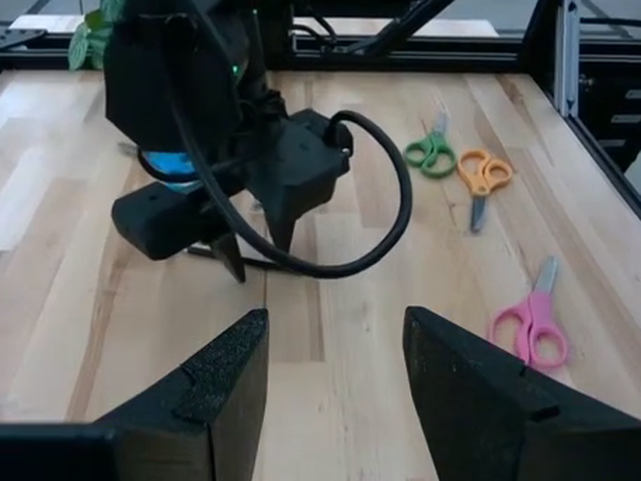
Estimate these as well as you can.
I'd like the distance from the camera to the spot at pixel [610, 152]. Roughly is fine. Tell me briefly. It's about 75 centimeters away.
How much farther than the spot at pixel [554, 404] is the spot at pixel [616, 223] from the camera? Roughly is fine. Tell me briefly. My estimate is 39 centimeters.
Now determine: the spot at pixel [443, 45] or the spot at pixel [629, 344], which is farther from the camera? Tell me briefly. Looks like the spot at pixel [443, 45].
How far off is the spot at pixel [595, 104] from whoever took this picture? Roughly is fine. Tell me briefly. 69 centimeters from the camera.
Camera-to-spot at pixel [48, 222] range? Roughly is fine. Tell me briefly. It's roughly 40 centimeters from the lens.
Judging from the image, how far is the spot at pixel [610, 152] from the spot at pixel [629, 344]? Roughly is fine. Tell me briefly. About 50 centimeters apart.
